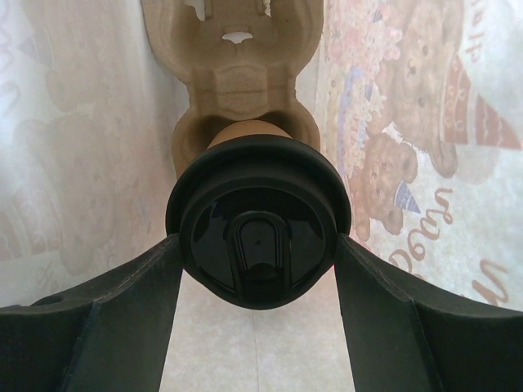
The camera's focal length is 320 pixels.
> How broad is the black lid (centimeters)? Roughly is fine.
~8 cm
> How much distance separates the camera from the black lid (centimeters)? Roughly is fine.
~13 cm
